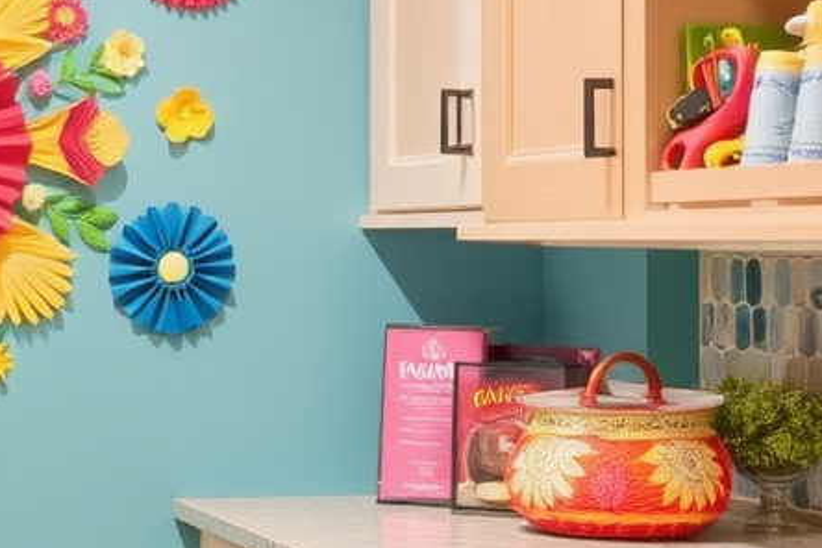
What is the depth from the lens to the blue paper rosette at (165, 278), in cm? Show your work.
Opposite edges: (172, 202), (172, 336)
Actual size parallel to the image plane ≈ 19.5 cm
Size in the image = 336 - 202 = 134 px
Focal length ≈ 2220 px
Depth = focal length · actual size / size in the image = 2220 · 19.5 / 134 = 323.1 cm
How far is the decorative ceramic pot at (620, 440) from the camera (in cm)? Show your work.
Opposite edges: (508, 461), (732, 463)
Actual size parallel to the image plane ≈ 26.0 cm
Size in the image = √((732 - 508)² + (463 - 461)²) = 224 px
Depth = focal length · actual size / size in the image = 2220 · 26.0 / 224 = 257.7 cm
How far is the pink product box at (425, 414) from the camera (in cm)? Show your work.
Opposite edges: (436, 327), (428, 504)
Actual size parallel to the image plane ≈ 25.2 cm
Size in the image = √((436 - 428)² + (504 - 327)²) = 177 px
Depth = focal length · actual size / size in the image = 2220 · 25.2 / 177 = 316.1 cm
